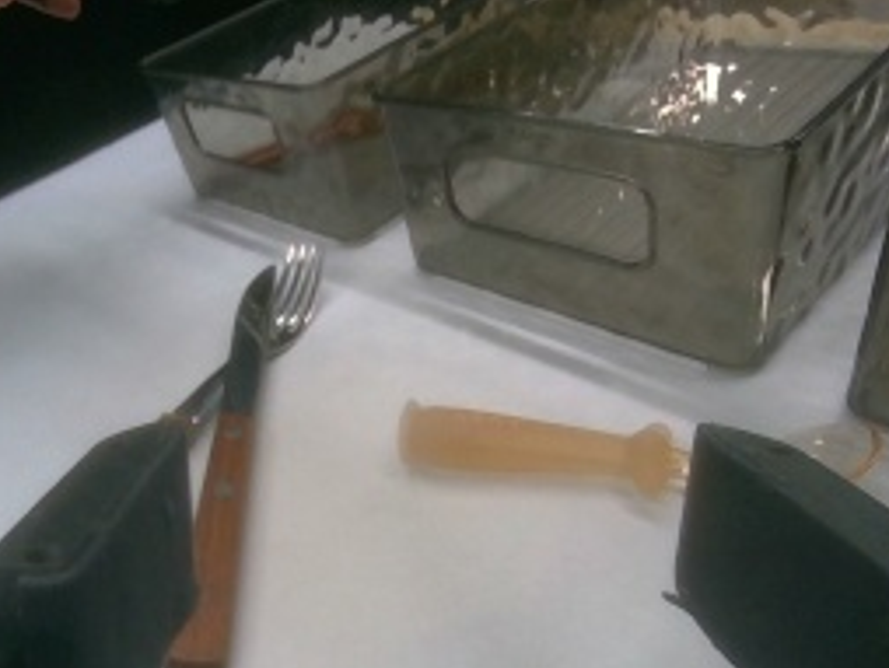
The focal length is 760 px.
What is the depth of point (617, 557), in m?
0.20
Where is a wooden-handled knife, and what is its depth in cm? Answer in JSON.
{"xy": [215, 529], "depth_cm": 23.0}
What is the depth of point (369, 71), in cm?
32.2
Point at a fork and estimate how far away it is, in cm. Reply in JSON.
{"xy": [281, 292], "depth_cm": 33.7}
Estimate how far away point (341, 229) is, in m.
0.36
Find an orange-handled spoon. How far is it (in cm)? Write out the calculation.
Pixel: (537, 449)
Edges: (540, 482), (546, 423)
Span in the image = sqrt((546 - 540)^2 + (482 - 423)^2) = 59 px
Actual span: about 1.9 cm
Distance = focal length * actual span / span in the image = 760 * 1.9 / 59 = 24.5 cm
